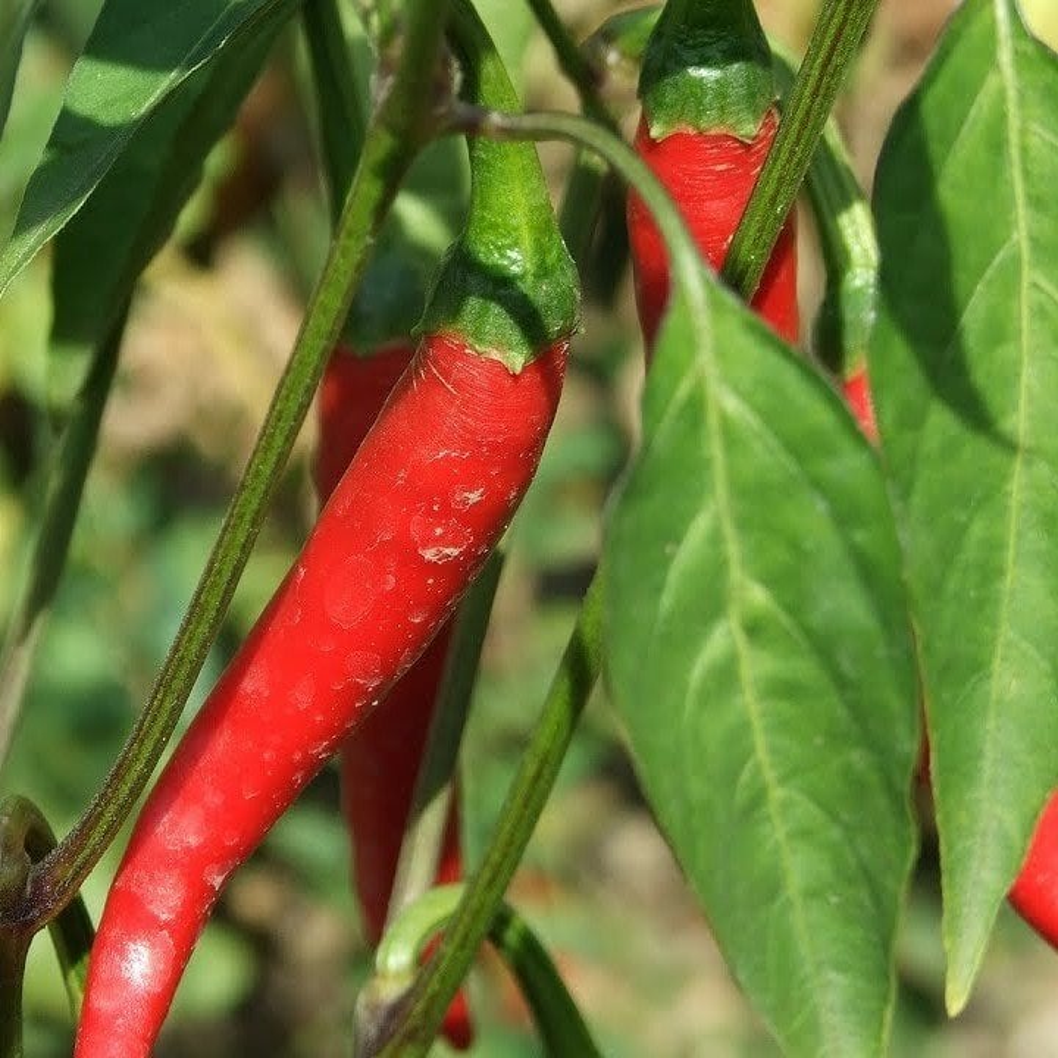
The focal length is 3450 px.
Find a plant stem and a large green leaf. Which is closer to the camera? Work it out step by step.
Plant stem: pixel (509, 835), depth ≈ 37.4 cm
Large green leaf: pixel (770, 675), depth ≈ 32.2 cm
Depths: 32.2 < 37.4
Closer: large green leaf
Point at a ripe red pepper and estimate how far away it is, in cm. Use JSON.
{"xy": [354, 570], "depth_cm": 38.3}
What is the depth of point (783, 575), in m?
0.321
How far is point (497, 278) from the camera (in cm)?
37.3
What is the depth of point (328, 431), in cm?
45.4
